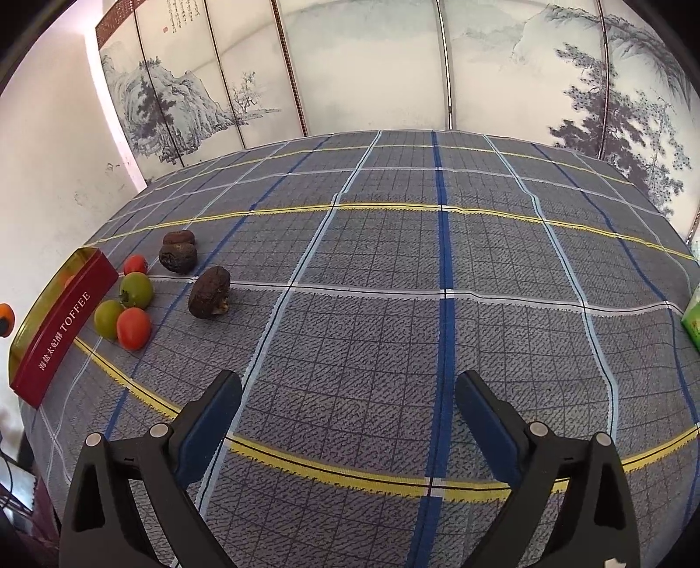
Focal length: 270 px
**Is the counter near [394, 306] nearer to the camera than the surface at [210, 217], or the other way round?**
The counter near [394, 306], it seems.

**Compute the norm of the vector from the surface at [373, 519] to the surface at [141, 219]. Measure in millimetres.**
About 579 millimetres.

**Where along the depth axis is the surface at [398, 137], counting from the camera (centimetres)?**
It's about 41.8 centimetres away.

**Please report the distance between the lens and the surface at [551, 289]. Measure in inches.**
The surface at [551, 289] sits about 5.8 inches away.

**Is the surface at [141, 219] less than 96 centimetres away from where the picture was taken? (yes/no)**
Yes.

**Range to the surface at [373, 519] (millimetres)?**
The surface at [373, 519] sits about 84 millimetres away.

